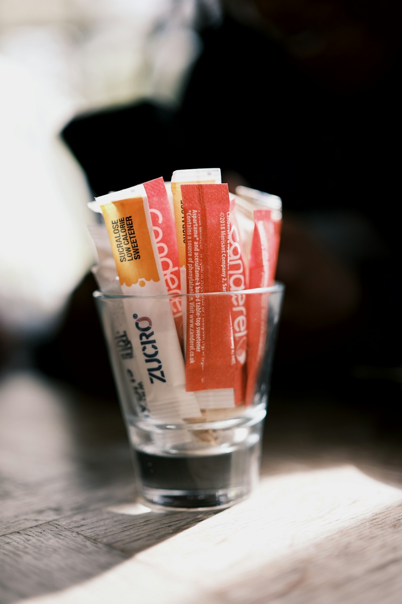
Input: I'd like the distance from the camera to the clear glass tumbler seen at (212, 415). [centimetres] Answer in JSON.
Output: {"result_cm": 32.0}
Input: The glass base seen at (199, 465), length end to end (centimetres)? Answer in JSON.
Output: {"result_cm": 4.8}
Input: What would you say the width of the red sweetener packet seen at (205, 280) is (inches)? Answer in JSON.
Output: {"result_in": 0.6}
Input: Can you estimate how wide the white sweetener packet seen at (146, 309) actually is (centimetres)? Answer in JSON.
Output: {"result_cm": 1.7}
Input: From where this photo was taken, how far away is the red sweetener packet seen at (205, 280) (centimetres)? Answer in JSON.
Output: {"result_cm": 31.7}
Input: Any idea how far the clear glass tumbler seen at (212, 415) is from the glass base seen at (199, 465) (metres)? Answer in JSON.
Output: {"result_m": 0.020}
